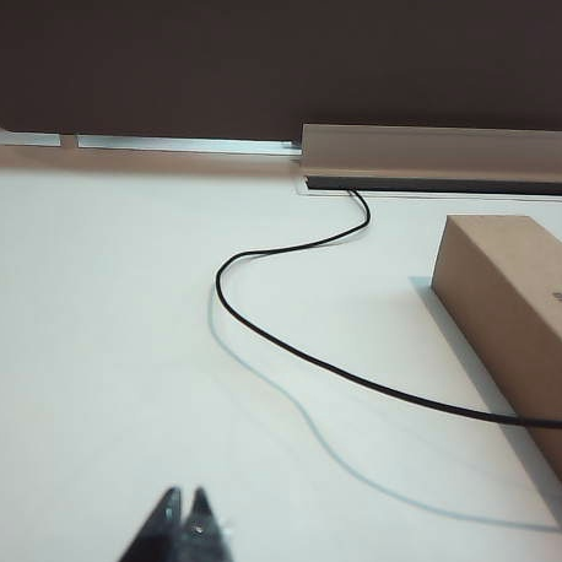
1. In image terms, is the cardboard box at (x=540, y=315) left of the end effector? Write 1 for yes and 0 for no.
0
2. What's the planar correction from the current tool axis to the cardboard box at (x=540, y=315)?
right by 6.9 inches; down by 3.5 inches
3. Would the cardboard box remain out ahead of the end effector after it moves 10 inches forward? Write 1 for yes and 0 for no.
0
